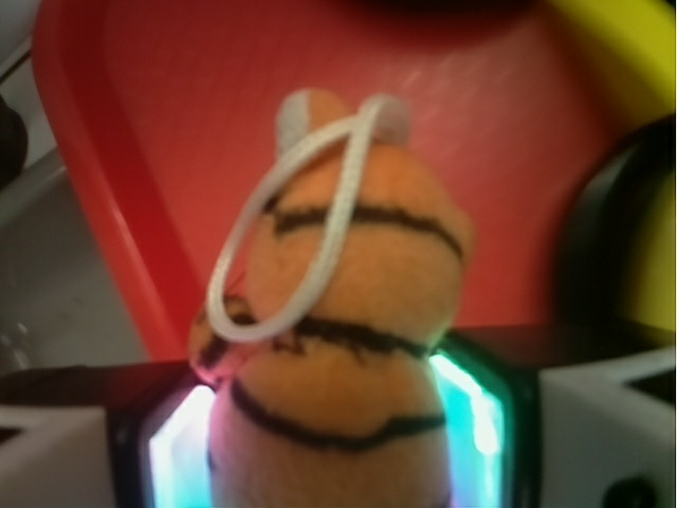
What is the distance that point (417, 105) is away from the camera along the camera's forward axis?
0.352 feet

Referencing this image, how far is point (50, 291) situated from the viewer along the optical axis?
14.2cm

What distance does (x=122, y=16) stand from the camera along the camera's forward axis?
0.391ft

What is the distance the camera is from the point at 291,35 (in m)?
0.112

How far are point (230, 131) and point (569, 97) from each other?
108 millimetres

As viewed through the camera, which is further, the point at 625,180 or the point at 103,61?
the point at 103,61

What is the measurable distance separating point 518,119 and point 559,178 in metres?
0.022

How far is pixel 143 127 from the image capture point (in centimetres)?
12.3

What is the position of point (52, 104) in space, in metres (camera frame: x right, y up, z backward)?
(-0.093, 0.054, -0.112)

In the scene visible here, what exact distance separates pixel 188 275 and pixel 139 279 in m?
0.016

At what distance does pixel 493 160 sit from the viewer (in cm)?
10.5

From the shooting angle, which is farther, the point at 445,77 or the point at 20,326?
the point at 20,326

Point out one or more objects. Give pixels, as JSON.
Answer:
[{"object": "toy", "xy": [344, 349]}]

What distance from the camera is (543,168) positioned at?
102 millimetres

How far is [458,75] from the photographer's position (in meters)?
0.104

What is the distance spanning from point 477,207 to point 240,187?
0.078 metres

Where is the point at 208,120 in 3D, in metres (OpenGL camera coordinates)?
(-0.039, 0.048, -0.120)
